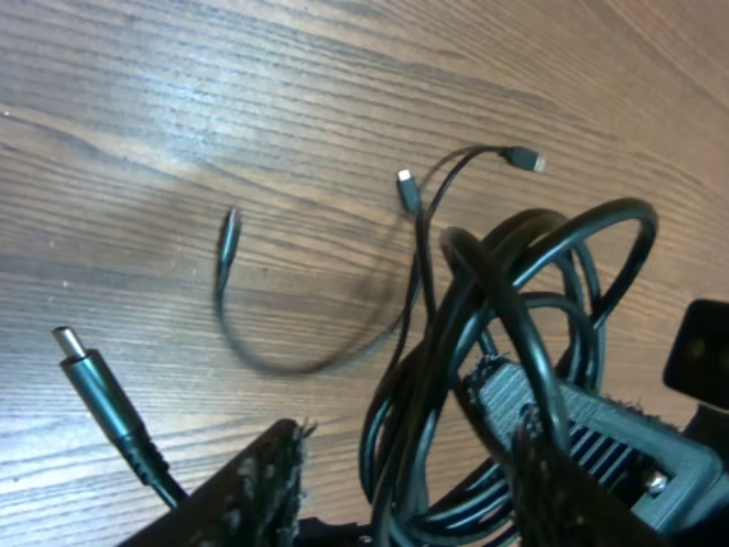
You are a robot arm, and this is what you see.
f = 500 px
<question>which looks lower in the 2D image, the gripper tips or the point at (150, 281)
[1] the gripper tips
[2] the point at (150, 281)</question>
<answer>1</answer>
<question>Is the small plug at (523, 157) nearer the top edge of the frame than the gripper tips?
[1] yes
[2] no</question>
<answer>1</answer>
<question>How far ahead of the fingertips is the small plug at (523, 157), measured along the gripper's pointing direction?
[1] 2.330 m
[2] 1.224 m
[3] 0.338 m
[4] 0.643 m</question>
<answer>3</answer>
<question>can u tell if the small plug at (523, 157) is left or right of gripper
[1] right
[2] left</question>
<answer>1</answer>
